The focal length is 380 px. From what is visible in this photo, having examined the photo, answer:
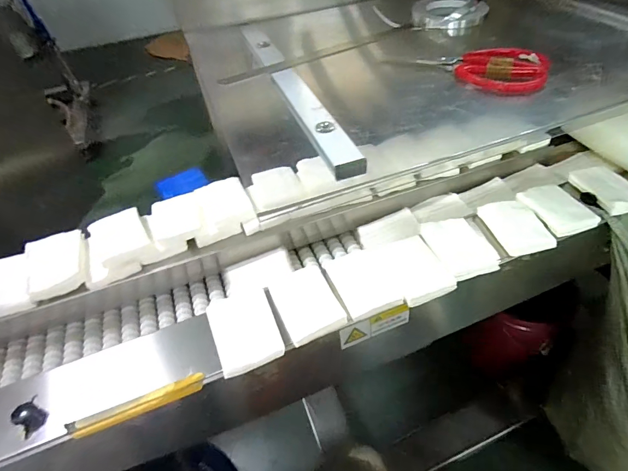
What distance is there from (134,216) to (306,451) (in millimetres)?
1002

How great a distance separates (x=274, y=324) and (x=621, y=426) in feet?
2.678

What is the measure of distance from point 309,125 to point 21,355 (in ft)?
1.810

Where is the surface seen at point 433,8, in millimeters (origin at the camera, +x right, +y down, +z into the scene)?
(185, -349, 570)

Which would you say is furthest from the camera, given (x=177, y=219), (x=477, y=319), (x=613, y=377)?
(x=477, y=319)

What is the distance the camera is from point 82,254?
0.591 m

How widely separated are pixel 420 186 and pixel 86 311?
0.600m

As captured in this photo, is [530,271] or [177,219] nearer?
[177,219]

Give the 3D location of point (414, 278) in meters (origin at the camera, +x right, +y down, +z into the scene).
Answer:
(0.137, 0.059, 0.506)

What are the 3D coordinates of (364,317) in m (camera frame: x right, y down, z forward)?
(0.067, 0.106, 0.485)

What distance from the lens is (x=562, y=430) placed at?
1075mm

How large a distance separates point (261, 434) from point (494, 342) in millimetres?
839

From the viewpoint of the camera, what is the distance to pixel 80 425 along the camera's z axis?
42.7 centimetres

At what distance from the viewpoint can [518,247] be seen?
0.530m

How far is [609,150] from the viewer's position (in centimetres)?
70.0

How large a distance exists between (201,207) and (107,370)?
27.7 cm

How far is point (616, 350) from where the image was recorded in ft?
2.297

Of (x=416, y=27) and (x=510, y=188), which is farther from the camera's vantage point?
(x=510, y=188)

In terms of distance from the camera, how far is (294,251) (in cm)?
67.7

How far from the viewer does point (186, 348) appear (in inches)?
22.04

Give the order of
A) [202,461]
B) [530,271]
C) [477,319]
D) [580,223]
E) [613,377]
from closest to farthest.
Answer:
[580,223] → [613,377] → [202,461] → [530,271] → [477,319]

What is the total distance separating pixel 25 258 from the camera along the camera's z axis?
0.585 metres

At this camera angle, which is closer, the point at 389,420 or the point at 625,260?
the point at 625,260
